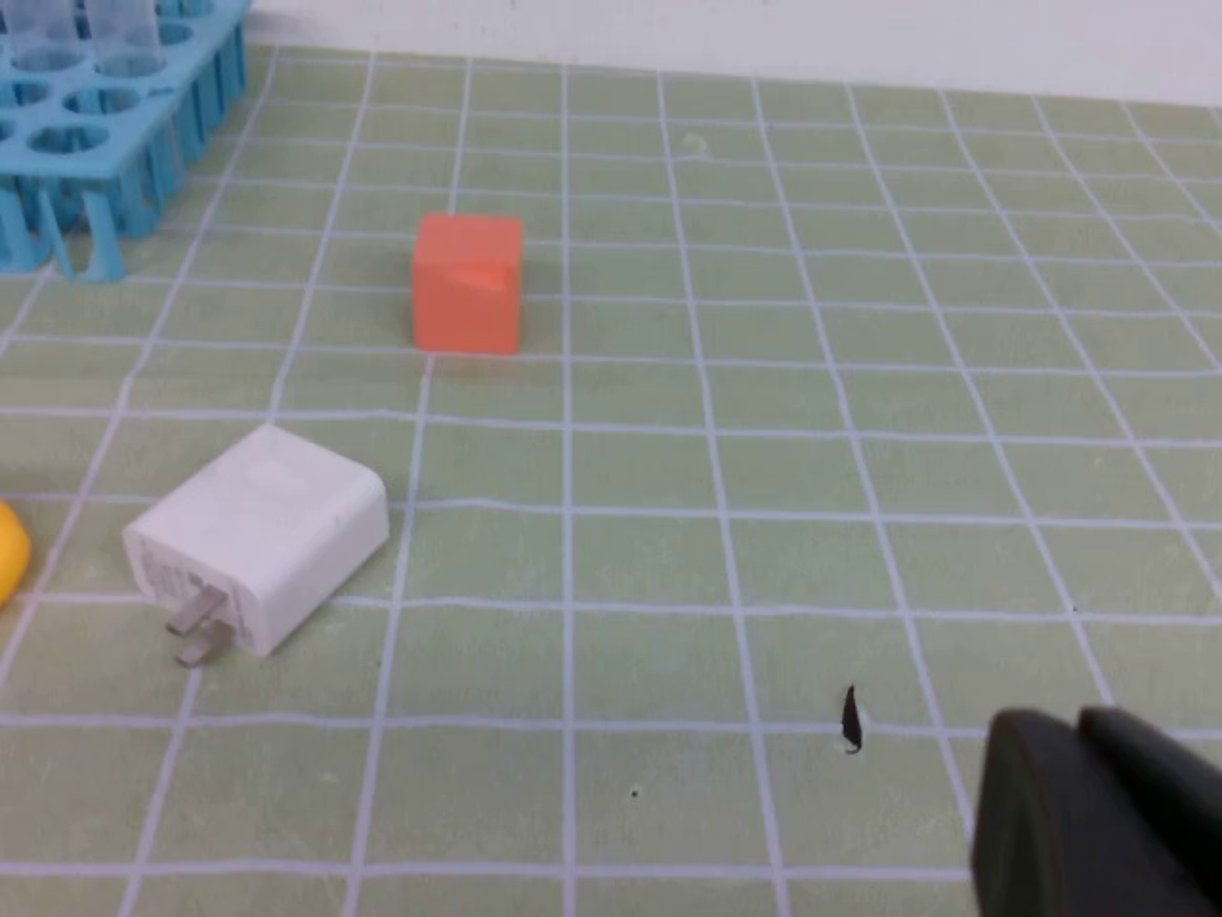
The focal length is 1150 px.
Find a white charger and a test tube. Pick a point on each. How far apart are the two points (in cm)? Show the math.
White charger: at (264, 533), depth: about 31.0 cm
Test tube: at (125, 33), depth: about 46.4 cm
Difference in the image plane: about 21.6 cm
Depth difference = 46.4 - 31.0 = 15.4 cm
Total distance = sqrt(difference in the image plane^2 + depth difference^2) = sqrt(21.6^2 + 15.4^2) = 26.5 cm
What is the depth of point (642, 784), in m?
0.295
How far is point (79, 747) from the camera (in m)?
0.291
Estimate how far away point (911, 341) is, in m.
0.458
